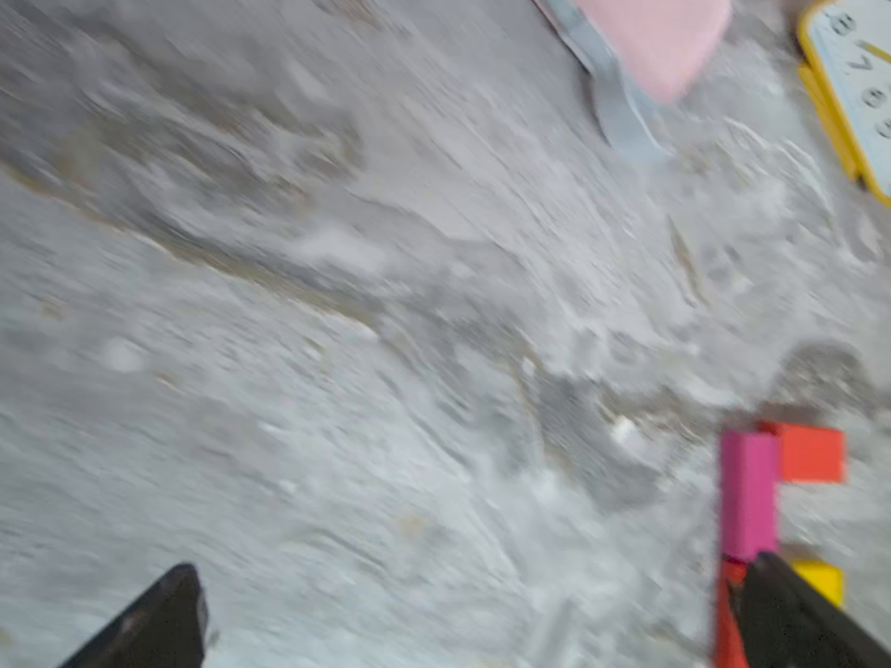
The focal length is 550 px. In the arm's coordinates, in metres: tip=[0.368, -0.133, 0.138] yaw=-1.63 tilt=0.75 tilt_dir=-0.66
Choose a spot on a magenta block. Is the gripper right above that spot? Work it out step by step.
Magenta block: at (751, 496)
Spot straight below the gripper: (321, 454)
Gap right in the picture: about 0.218 m
Gap up in the picture: about -0.036 m
Picture right, in the arm's axes = (cos(yaw), sin(yaw)) = (cos(-1.63), sin(-1.63)) = (-0.059, -0.998)
Picture up, in the arm's axes = (-sin(yaw), cos(yaw)) = (0.998, -0.059)
Move = gap right * picture right + gap up * picture up = 0.218 * (-0.059, -0.998) + (-0.036) * (0.998, -0.059) = (-0.049, -0.215) m
New position = tip + move = (0.368, -0.133) + (-0.049, -0.215) = (0.319, -0.348) m
Length of the move = sqrt((-0.049)^2 + (-0.215)^2) = 0.221 m
Lined up (within 0.02 m)? 0.221 >= 0.02, so no
